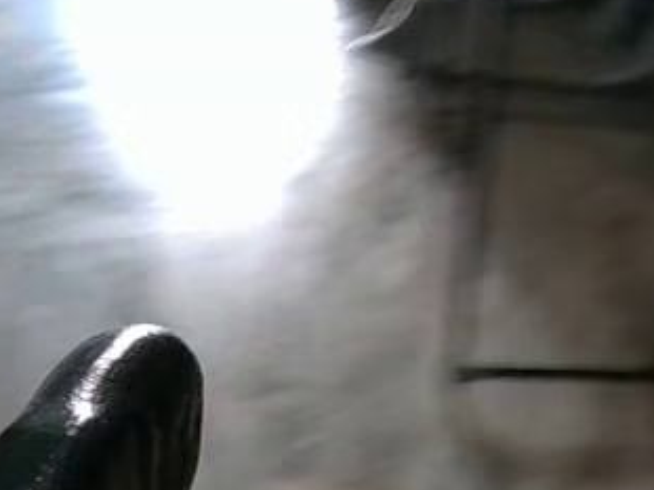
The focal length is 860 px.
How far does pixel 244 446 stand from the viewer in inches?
35.99

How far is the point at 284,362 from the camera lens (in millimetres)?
1019

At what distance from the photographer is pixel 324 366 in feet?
3.339

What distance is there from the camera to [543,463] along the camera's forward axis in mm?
920

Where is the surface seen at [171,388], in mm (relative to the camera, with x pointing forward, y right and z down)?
(92, -16, 15)

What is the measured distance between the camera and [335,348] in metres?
1.046

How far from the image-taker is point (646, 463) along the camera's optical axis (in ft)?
3.049

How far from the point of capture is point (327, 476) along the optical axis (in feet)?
2.923

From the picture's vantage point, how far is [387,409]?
0.971m

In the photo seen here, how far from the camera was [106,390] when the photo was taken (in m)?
0.083

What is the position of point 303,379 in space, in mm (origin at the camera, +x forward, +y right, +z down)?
(999, -26, 158)

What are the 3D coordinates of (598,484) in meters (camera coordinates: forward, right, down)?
(0.903, 0.301, 0.266)
